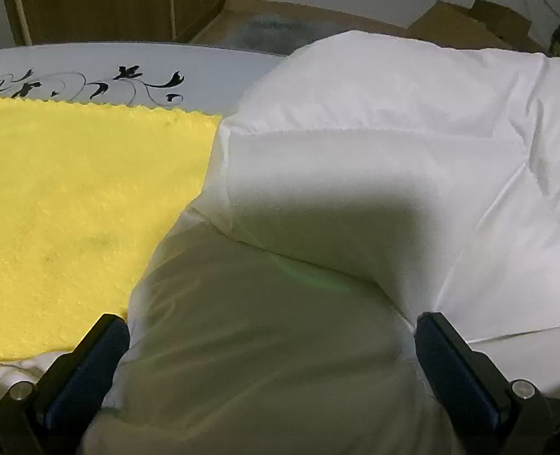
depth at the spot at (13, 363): 4in.
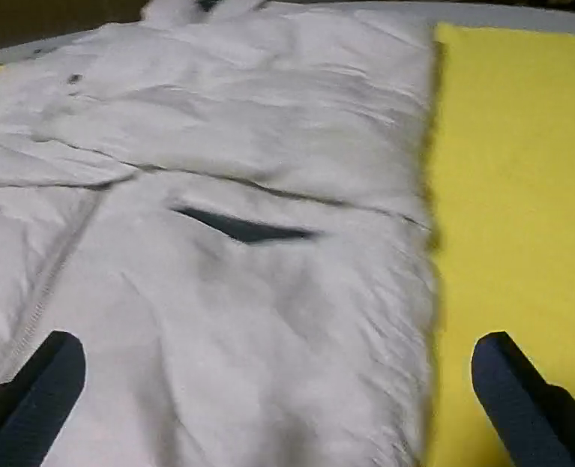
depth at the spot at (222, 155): 13in.
